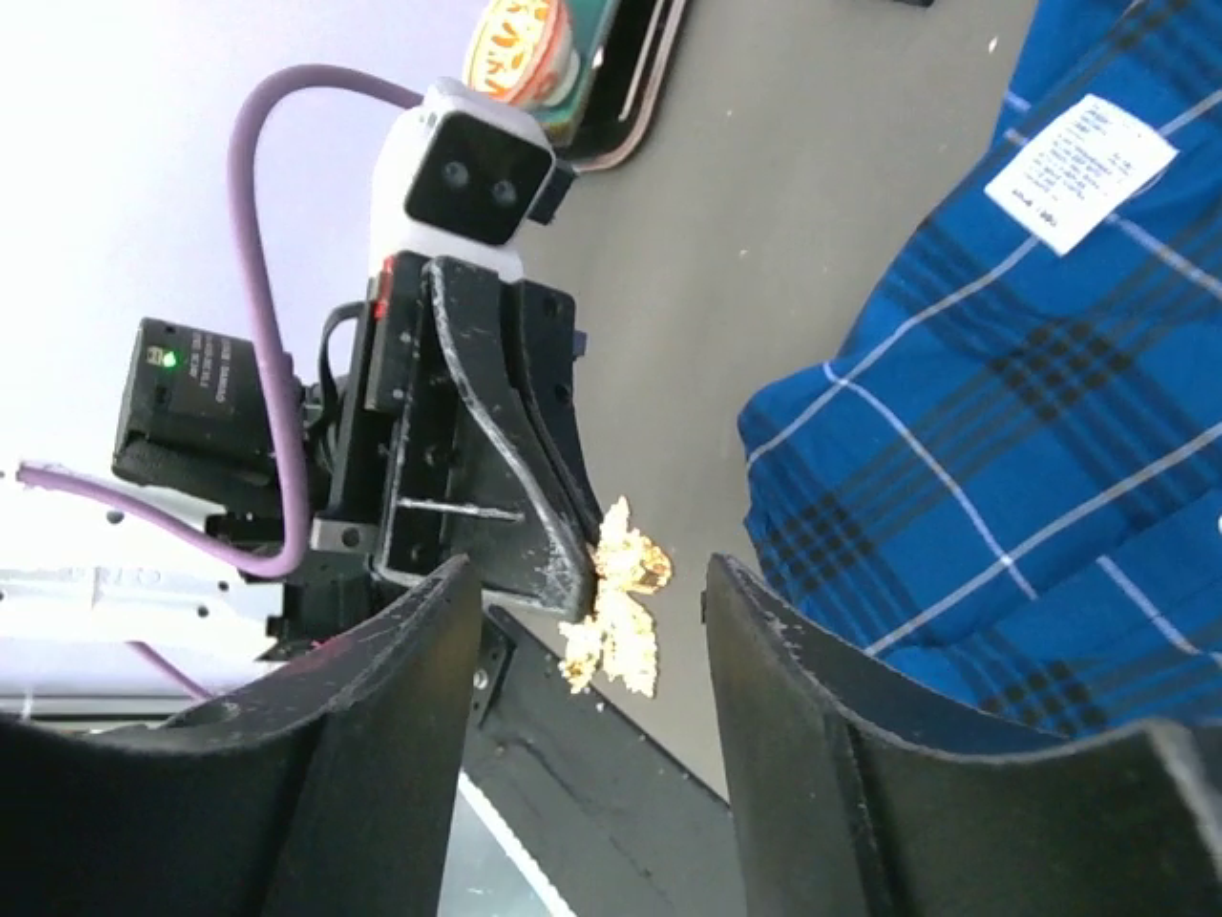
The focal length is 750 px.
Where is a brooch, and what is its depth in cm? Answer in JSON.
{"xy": [621, 593], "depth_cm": 17.0}
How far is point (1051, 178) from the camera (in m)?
0.29
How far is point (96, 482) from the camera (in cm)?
32.0
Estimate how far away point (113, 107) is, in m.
0.62
